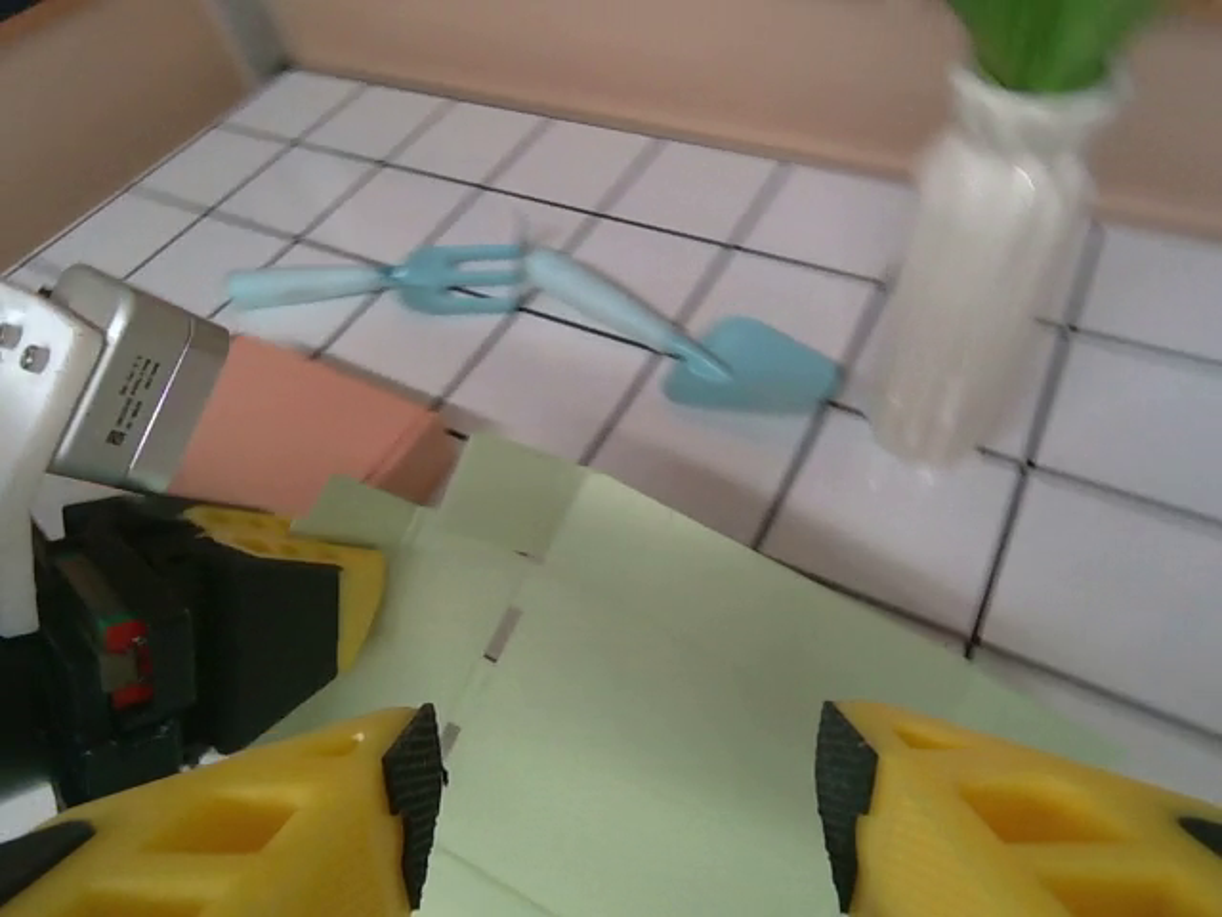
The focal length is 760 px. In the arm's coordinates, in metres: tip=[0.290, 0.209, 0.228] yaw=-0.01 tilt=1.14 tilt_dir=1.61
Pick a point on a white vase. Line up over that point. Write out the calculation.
White vase: at (1003, 180)
Going straight down, the gripper lands: below the image
Offset right in the image ~ 0.123 m
Offset up in the image ~ 0.196 m
Image right, in the arm's axes = (cos(yaw), sin(yaw)) = (cos(-0.01), sin(-0.01)) = (1.000, -0.010)
Image up, in the arm's axes = (-sin(yaw), cos(yaw)) = (0.010, 1.000)
Move = offset right * image right + offset up * image up = 0.123 * (1.000, -0.010) + 0.196 * (0.010, 1.000) = (0.125, 0.195) m
Target = tip + move = (0.290, 0.209) + (0.125, 0.195) = (0.415, 0.404) m
Distance to move = sqrt(0.125**2 + 0.195**2) = 0.232 m
Lined up before the move (within 0.02 m)? 0.232 >= 0.02, so no
